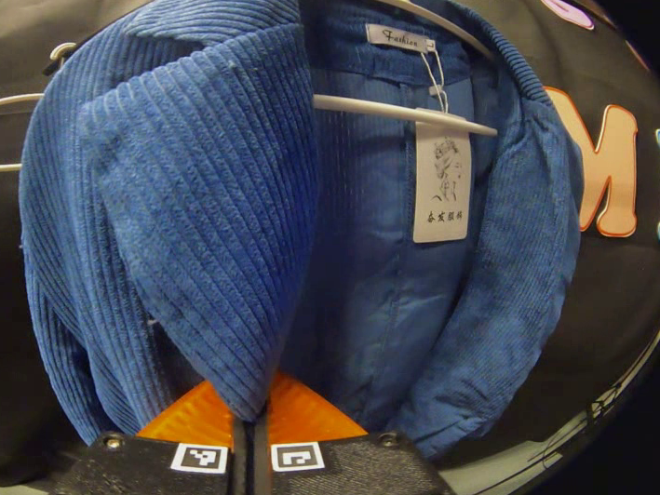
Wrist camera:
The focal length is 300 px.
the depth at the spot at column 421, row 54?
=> 13.6 cm
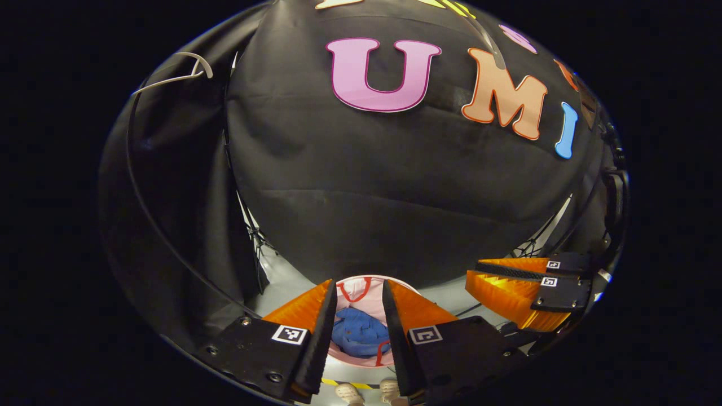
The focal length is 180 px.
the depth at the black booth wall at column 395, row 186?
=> 49.7 cm
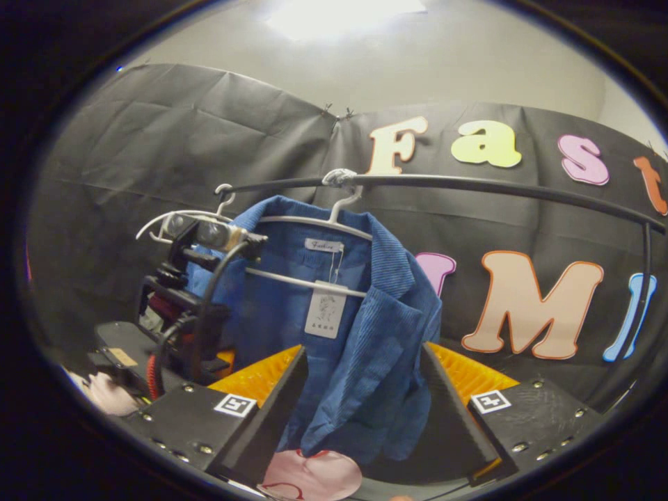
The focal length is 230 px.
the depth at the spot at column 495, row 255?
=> 42.0 cm
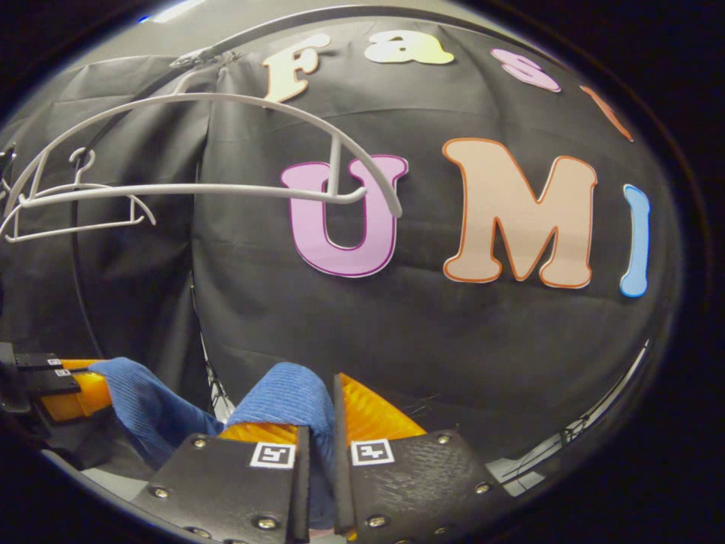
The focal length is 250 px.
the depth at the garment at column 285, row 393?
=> 9.9 cm
